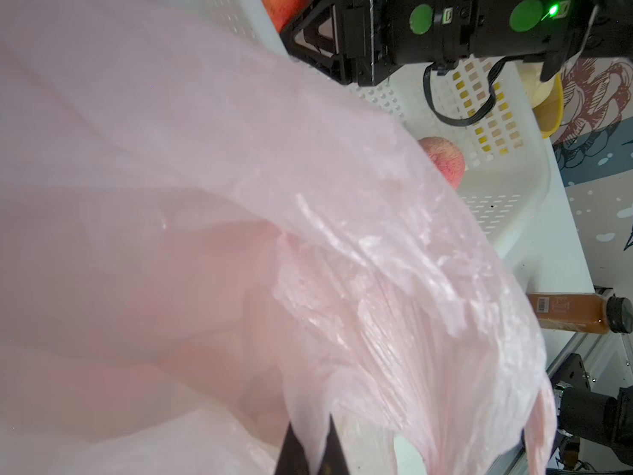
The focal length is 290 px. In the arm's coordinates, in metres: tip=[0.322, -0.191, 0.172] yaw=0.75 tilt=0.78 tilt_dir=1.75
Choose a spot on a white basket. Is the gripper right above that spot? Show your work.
White basket: pixel (503, 189)
Where the gripper would land: (209, 344)
Offset right in the picture ≈ 0.288 m
Offset up in the picture ≈ 0.146 m
Picture right, in the arm's axes = (cos(yaw), sin(yaw)) = (cos(0.75), sin(0.75)) = (0.732, 0.682)
Picture up, in the arm's axes = (-sin(yaw), cos(yaw)) = (-0.682, 0.732)
Move = offset right × picture right + offset up × picture up = 0.288 × (0.732, 0.682) + 0.146 × (-0.682, 0.732) = (0.111, 0.303) m
Target = tip + move = (0.322, -0.191) + (0.111, 0.303) = (0.433, 0.112) m
Distance to move = √(0.111² + 0.303²) = 0.323 m
Lined up (within 0.02 m)? 0.323 ≥ 0.02, so no
